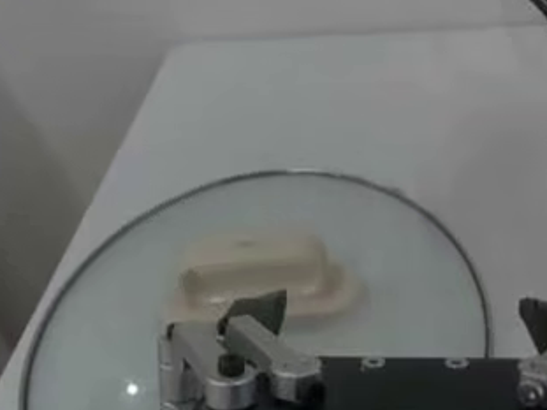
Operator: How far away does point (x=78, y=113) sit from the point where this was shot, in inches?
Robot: ~29.7 in
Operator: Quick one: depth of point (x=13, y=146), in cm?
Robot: ~79.8 cm
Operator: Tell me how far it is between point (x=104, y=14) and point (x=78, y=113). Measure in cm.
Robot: ~14.1 cm
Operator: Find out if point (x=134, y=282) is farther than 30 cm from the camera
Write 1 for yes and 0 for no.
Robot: 1
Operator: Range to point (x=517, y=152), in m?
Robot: ~0.469 m
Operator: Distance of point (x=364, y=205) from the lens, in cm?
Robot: ~44.6 cm
